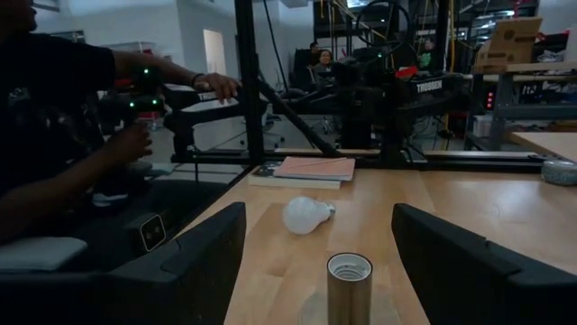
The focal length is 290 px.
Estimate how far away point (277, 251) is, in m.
0.431
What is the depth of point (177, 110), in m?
0.852
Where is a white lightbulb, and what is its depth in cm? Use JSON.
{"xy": [307, 212], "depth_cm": 45.2}
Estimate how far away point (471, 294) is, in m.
0.067
